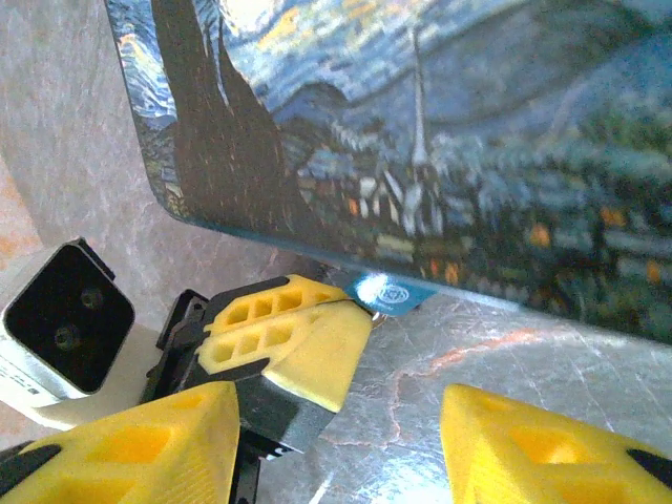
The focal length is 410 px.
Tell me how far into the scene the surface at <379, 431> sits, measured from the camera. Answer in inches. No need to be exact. Approximately 9 in.
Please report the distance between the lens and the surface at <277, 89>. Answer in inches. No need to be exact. Maybe 3 in.
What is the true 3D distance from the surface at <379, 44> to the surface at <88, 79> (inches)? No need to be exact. About 12 in, straight-line.
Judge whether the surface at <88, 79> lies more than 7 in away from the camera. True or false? true
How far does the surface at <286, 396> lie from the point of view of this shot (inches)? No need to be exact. 6 in.
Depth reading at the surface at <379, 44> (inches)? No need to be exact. That's 3 in.
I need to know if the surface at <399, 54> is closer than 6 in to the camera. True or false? true
